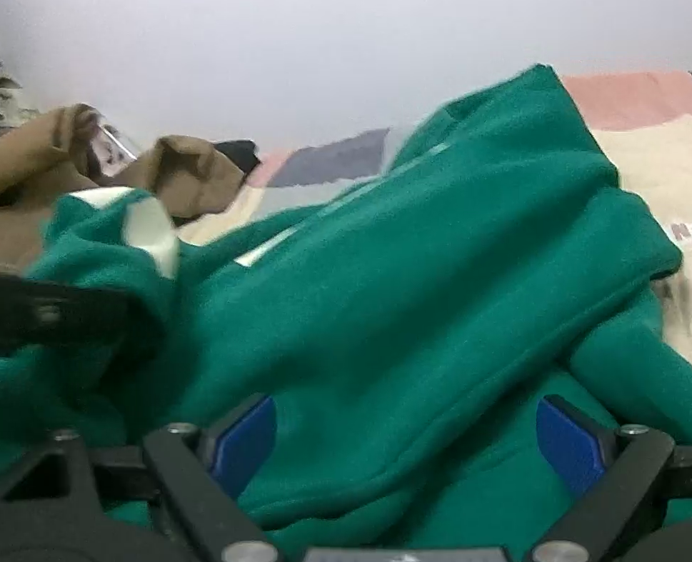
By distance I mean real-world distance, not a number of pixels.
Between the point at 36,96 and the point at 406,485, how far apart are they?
8.025 feet

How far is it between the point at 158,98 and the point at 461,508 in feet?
6.546

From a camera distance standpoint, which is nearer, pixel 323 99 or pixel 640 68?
pixel 640 68

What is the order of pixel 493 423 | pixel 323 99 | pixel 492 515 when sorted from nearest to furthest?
1. pixel 492 515
2. pixel 493 423
3. pixel 323 99

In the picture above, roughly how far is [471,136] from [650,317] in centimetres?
17.1

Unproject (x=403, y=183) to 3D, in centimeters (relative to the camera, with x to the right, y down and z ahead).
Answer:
(3.2, -5.5, 29.4)

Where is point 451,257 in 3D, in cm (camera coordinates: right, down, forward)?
(4.8, -1.1, 23.9)

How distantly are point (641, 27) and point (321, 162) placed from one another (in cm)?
126.9

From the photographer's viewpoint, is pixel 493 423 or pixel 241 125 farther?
pixel 241 125

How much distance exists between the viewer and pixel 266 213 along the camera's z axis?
63.6 cm

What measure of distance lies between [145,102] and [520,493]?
2.045 metres

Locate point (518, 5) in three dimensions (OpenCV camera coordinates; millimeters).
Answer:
(506, -843, 1397)

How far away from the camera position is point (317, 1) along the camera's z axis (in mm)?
1545

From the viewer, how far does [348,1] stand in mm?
1523

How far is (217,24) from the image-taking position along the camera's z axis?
5.436 ft

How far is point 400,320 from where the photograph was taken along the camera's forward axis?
219 millimetres

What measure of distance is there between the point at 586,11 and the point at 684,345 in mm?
1508

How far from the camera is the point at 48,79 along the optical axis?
6.265 ft

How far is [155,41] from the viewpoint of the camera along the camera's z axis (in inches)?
68.13

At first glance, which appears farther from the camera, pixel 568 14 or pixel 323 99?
pixel 323 99

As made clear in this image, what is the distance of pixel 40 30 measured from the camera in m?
1.797

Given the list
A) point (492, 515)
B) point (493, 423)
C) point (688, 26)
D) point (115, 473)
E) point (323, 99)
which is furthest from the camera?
point (323, 99)

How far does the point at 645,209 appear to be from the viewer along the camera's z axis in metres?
0.262
